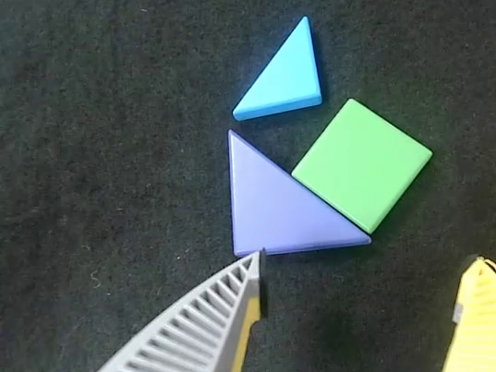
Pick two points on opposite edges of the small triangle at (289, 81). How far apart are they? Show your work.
Physical size ~ 2.4 cm
Edges: (267, 65), (319, 103)
Size in pixels = sqrt((319 - 267)**2 + (103 - 65)**2) = 64 px
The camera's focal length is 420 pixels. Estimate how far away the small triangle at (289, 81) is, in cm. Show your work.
Distance = focal length * physical size / size in pixels = 420 * 2.4 / 64 = 15.8 cm
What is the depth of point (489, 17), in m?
0.155
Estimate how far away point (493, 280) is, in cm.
11.0
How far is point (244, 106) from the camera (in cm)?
15.5
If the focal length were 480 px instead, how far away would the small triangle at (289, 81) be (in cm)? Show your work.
Distance = focal length * physical size / size in pixels = 480 * 2.4 / 64 = 18.0 cm
